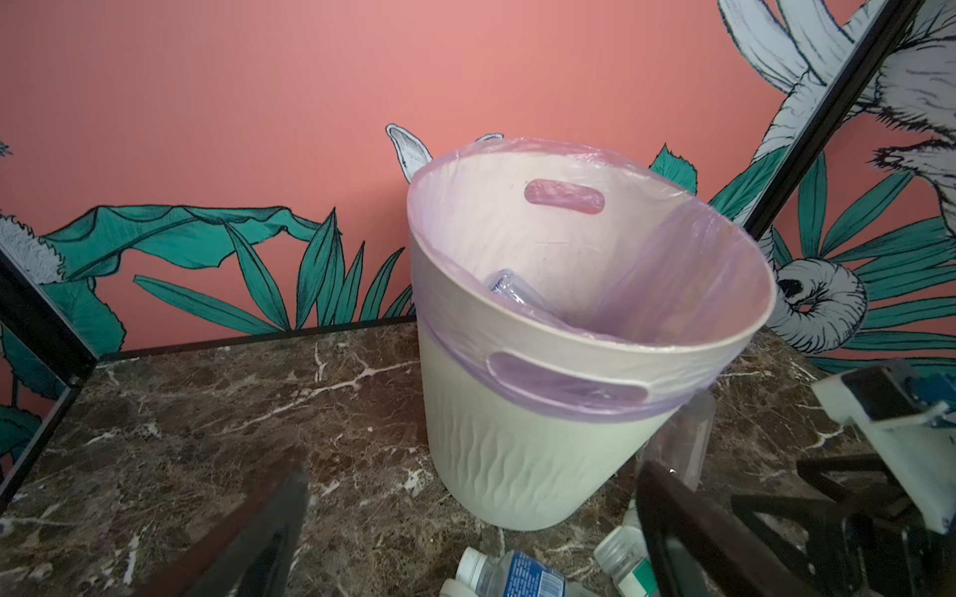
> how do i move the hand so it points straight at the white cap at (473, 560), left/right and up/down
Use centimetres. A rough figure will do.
1 centimetre right and 25 centimetres down
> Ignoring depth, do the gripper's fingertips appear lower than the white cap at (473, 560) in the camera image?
no
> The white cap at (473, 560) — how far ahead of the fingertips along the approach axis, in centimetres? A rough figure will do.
11 centimetres
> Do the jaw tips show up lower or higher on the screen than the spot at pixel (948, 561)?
higher
